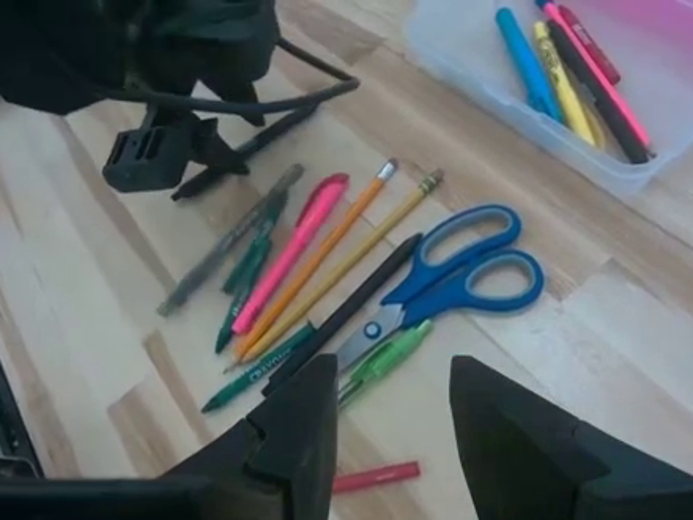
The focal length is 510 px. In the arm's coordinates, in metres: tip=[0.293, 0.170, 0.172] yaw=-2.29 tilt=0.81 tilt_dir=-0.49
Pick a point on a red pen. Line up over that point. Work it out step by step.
Red pen: pixel (396, 473)
Where the gripper would land: (445, 463)
Error right in the image ≈ -0.027 m
Error up in the image ≈ -0.005 m
Image right, in the arm's axes = (cos(yaw), sin(yaw)) = (cos(-2.29), sin(-2.29)) = (-0.659, -0.752)
Image up, in the arm's axes = (-sin(yaw), cos(yaw)) = (0.752, -0.659)
Move = error right * image right + error up * image up = -0.027 * (-0.659, -0.752) + (-0.005) * (0.752, -0.659) = (0.014, 0.024) m
Target = tip + move = (0.293, 0.170) + (0.014, 0.024) = (0.307, 0.194) m
Distance to move = sqrt(0.014^2 + 0.024^2) = 0.028 m
Lined up to begin with (within 0.02 m)? 0.028 >= 0.02, so no
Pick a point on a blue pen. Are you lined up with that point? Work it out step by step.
Blue pen: pixel (542, 101)
Where the gripper would land: (445, 463)
Error right in the image ≈ 0.085 m
Error up in the image ≈ 0.234 m
Image right, in the arm's axes = (cos(yaw), sin(yaw)) = (cos(-2.29), sin(-2.29)) = (-0.659, -0.752)
Image up, in the arm's axes = (-sin(yaw), cos(yaw)) = (0.752, -0.659)
Move = error right * image right + error up * image up = 0.085 * (-0.659, -0.752) + 0.234 * (0.752, -0.659) = (0.120, -0.218) m
Target = tip + move = (0.293, 0.170) + (0.120, -0.218) = (0.413, -0.048) m
Distance to move = sqrt(0.120^2 + (-0.218)^2) = 0.249 m
Lined up (within 0.02 m)? 0.249 >= 0.02, so no
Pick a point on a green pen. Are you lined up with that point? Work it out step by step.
Green pen: pixel (235, 388)
Where the gripper would land: (445, 463)
Error right in the image ≈ -0.128 m
Error up in the image ≈ 0.047 m
Image right, in the arm's axes = (cos(yaw), sin(yaw)) = (cos(-2.29), sin(-2.29)) = (-0.659, -0.752)
Image up, in the arm's axes = (-sin(yaw), cos(yaw)) = (0.752, -0.659)
Move = error right * image right + error up * image up = -0.128 * (-0.659, -0.752) + 0.047 * (0.752, -0.659) = (0.120, 0.065) m
Target = tip + move = (0.293, 0.170) + (0.120, 0.065) = (0.413, 0.235) m
Distance to move = sqrt(0.120^2 + 0.065^2) = 0.136 m
Lined up (within 0.02 m)? 0.136 >= 0.02, so no
